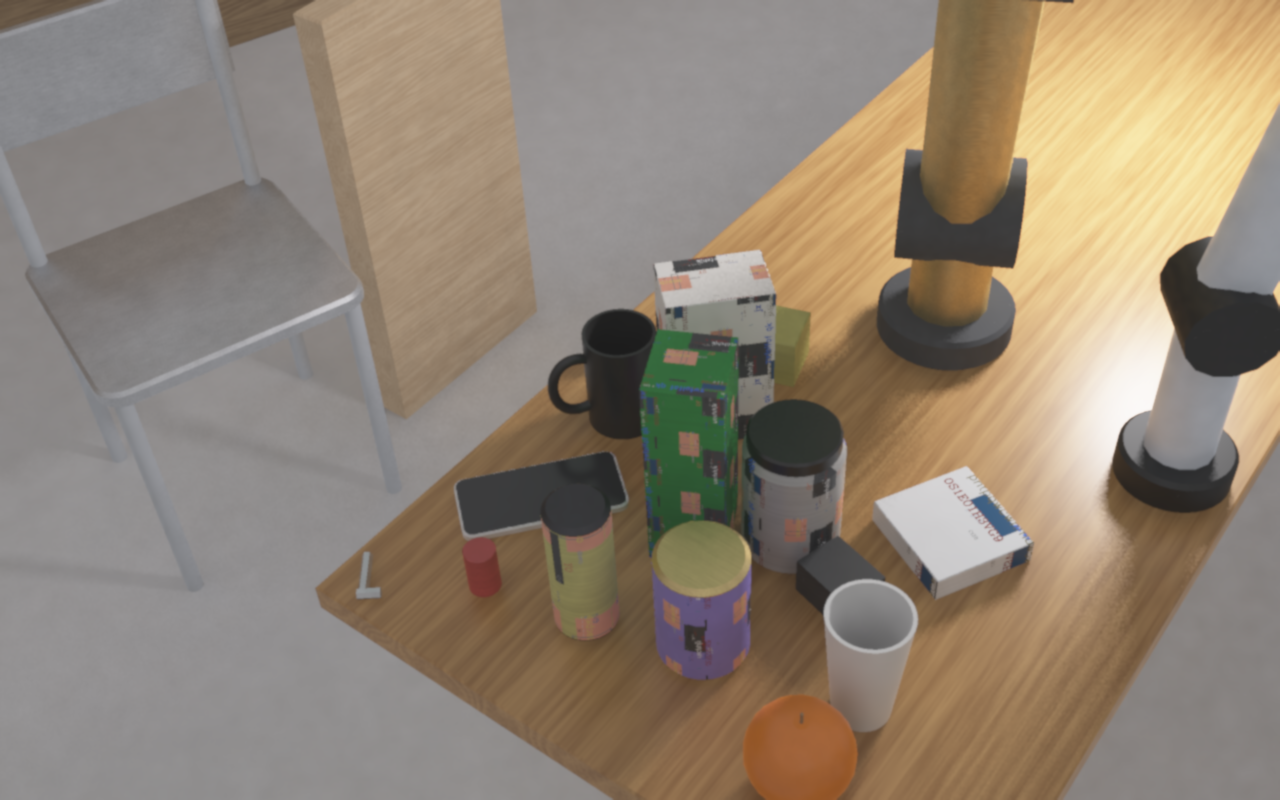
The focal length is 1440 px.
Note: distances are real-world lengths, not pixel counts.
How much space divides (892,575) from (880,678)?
177 mm

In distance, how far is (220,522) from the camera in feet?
8.370

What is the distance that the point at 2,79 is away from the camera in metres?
2.165

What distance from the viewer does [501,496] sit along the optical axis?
4.124ft

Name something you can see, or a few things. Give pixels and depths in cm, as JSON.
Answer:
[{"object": "mug", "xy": [610, 372], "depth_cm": 125.8}, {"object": "can", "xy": [702, 599], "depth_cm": 104.4}]

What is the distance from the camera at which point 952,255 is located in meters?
1.290

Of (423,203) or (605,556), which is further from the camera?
(423,203)

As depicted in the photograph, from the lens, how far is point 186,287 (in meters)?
2.301

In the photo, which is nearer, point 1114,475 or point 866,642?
point 866,642

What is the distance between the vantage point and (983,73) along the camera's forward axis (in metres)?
1.084

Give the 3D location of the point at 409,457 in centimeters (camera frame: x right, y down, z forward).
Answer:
(-42.5, 10.6, 265.0)

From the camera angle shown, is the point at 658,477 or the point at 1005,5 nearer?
the point at 1005,5

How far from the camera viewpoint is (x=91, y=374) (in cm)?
215.6

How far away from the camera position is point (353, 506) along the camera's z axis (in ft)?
8.418

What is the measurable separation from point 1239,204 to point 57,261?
1.921 metres

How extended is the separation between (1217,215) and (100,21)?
163.7cm

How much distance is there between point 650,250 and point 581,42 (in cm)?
91.1

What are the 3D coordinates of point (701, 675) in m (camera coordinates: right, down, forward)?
(0.047, 0.213, 1.108)
